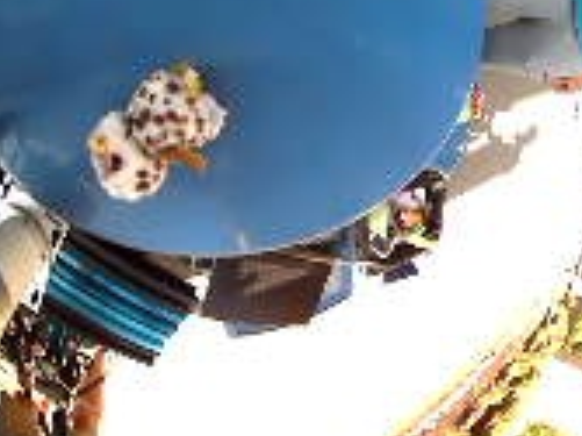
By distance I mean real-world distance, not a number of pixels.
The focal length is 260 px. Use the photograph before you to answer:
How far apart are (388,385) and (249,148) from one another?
10.517ft

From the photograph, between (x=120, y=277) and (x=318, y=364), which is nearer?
(x=120, y=277)

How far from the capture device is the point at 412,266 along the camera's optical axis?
65.17 inches

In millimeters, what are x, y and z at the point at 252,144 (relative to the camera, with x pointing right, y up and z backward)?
(-54, 95, -348)

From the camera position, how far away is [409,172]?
0.47m

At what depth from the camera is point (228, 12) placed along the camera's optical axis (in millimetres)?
270

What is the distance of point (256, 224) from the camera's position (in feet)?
1.29

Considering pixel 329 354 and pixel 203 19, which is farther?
pixel 329 354

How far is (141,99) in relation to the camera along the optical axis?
228 millimetres

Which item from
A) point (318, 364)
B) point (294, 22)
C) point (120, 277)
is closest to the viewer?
point (294, 22)

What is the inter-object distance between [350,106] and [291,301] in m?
0.64

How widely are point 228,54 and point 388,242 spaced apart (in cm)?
106.6

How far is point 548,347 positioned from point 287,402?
6.41 m

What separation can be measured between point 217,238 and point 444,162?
95.0 cm

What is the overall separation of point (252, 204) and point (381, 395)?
320.9 cm

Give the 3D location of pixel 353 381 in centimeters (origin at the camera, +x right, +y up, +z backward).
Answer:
(51.9, -159.1, -231.7)

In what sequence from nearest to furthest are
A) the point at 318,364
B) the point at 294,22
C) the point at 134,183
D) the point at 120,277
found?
the point at 134,183, the point at 294,22, the point at 120,277, the point at 318,364

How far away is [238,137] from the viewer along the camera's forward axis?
1.108 ft

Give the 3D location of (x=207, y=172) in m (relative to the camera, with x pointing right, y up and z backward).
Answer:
(-0.110, 0.055, -0.340)

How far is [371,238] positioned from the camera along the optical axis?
1.11m

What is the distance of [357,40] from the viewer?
33.9cm

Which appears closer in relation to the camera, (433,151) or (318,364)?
(433,151)

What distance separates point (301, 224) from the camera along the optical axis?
0.42 meters
